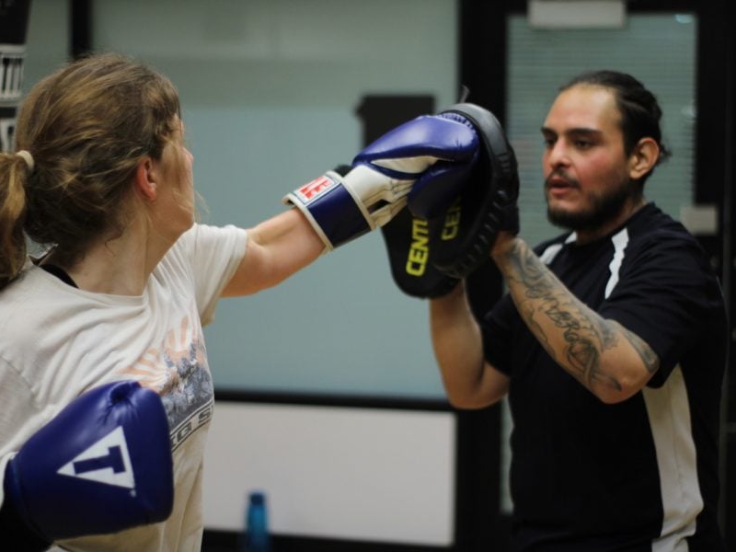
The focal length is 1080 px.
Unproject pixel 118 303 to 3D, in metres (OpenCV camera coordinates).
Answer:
(-0.35, 0.04, 1.49)

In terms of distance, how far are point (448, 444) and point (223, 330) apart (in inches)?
37.3

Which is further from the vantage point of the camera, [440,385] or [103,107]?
[440,385]

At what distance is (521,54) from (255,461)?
1.76 meters

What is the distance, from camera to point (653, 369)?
1712 mm

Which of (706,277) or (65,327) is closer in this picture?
(65,327)

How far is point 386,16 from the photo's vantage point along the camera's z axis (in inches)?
152

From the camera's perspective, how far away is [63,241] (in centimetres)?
149

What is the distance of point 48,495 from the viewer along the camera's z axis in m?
1.27

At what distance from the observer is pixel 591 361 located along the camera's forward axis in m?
1.71

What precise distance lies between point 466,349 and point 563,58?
77.0 inches

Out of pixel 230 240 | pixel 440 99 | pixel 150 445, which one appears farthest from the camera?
pixel 440 99

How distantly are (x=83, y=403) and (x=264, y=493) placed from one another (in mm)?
2738

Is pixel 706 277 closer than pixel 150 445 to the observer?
No

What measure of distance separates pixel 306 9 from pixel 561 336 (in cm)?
251

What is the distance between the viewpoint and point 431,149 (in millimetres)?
1822

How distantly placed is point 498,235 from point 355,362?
7.10 ft

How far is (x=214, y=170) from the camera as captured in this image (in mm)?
4025

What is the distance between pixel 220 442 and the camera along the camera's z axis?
401 centimetres

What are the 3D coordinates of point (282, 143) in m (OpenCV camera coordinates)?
(-0.31, -0.49, 3.97)

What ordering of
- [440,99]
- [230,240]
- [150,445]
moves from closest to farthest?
[150,445]
[230,240]
[440,99]

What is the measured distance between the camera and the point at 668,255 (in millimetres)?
1817

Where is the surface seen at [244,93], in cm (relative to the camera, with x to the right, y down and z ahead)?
(-46, -68, 400)
